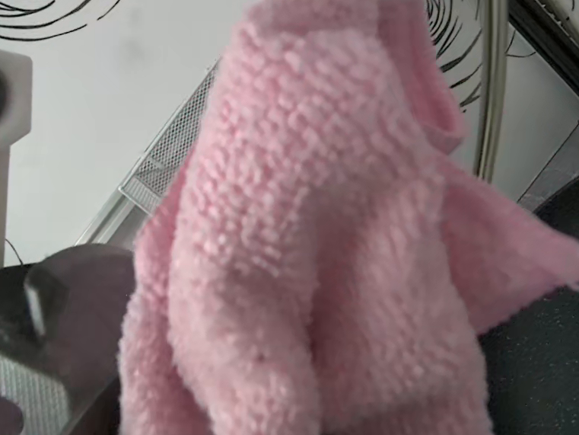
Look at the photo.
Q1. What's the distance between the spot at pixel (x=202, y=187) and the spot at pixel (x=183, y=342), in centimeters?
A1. 2.2 cm

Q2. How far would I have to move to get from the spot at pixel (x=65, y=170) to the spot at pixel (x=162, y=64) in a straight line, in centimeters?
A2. 16.9 cm

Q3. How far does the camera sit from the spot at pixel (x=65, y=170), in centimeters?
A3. 61.6 cm

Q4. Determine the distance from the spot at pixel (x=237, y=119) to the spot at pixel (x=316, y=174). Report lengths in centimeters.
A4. 1.3 cm

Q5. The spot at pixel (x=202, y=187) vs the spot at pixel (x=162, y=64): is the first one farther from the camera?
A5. no

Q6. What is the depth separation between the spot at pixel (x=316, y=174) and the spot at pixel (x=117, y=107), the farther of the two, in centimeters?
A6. 53.6 cm

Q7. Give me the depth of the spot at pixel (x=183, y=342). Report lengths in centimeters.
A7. 7.7 cm

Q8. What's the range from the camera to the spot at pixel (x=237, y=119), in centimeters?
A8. 7.2 cm

